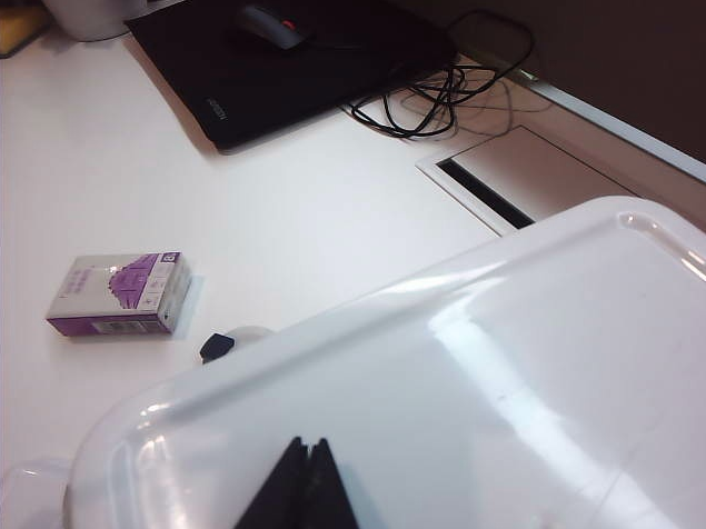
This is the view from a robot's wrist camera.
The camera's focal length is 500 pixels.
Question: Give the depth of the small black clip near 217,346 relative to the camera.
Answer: ~31.0 centimetres.

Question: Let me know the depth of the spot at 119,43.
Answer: ~68.0 centimetres.

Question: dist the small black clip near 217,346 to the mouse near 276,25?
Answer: ~39.8 centimetres.

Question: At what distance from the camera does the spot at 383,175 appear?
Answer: ~43.7 centimetres.

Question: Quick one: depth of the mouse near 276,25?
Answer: ~55.7 centimetres.

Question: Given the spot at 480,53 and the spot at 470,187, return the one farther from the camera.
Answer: The spot at 480,53.

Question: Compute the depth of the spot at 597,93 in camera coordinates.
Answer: ~41.9 centimetres.

